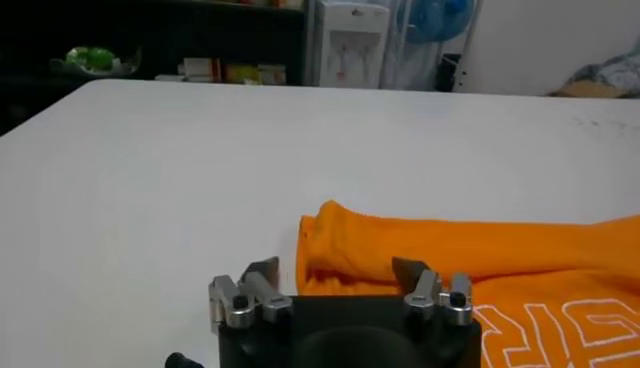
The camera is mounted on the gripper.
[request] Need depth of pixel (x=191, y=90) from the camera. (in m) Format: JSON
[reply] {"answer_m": 0.546}
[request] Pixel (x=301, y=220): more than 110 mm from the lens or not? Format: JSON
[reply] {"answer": true}
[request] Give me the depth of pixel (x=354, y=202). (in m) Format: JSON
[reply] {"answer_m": 0.311}
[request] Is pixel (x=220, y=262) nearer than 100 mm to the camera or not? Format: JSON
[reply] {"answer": false}
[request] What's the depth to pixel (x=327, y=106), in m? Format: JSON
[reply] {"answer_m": 0.529}
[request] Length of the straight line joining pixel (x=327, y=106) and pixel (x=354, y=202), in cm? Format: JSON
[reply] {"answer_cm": 26.2}
